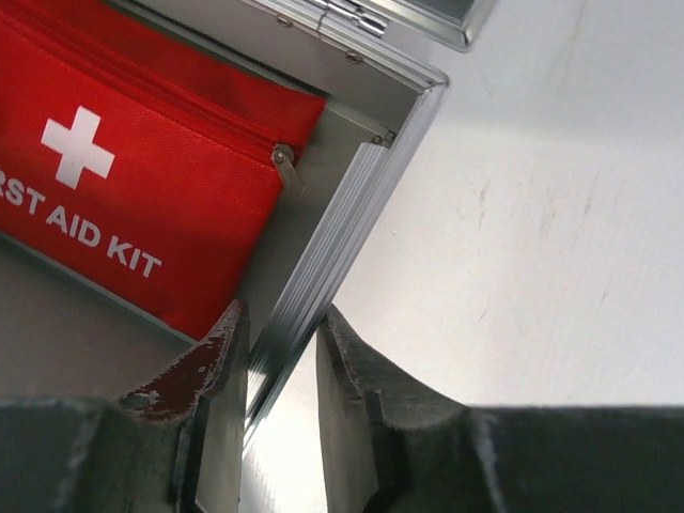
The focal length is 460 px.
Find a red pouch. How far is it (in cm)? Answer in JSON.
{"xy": [104, 136], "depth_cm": 20.1}
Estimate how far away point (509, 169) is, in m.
0.22
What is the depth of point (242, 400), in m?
0.11
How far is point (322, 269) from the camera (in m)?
0.13
